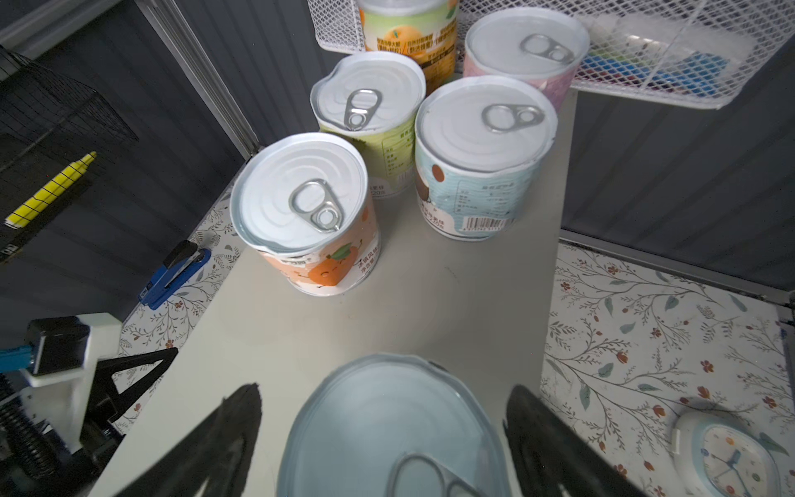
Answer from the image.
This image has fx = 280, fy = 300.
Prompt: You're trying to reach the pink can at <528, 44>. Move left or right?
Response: right

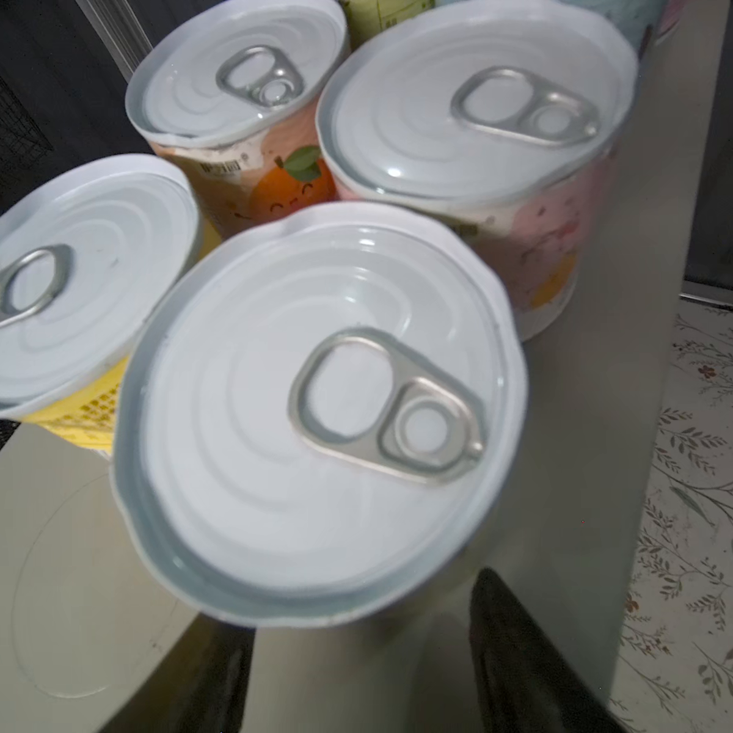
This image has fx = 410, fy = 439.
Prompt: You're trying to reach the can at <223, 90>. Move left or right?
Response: left

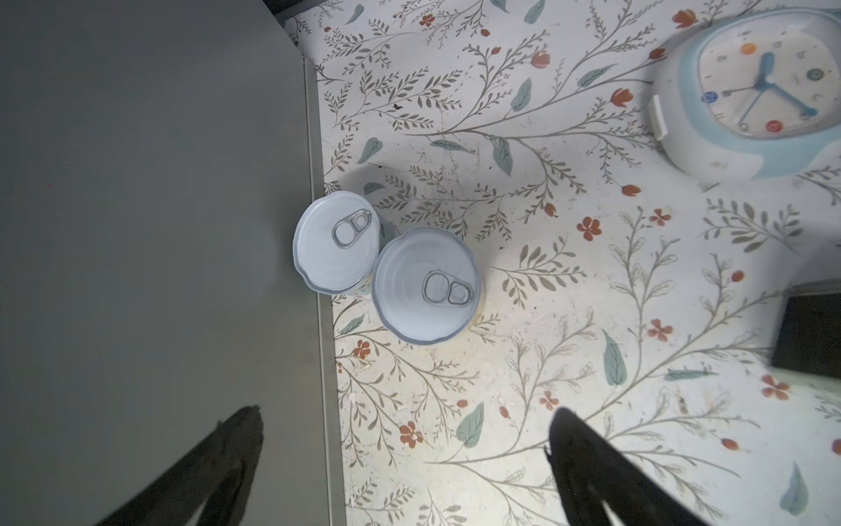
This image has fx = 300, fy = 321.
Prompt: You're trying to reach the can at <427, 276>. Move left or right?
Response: right

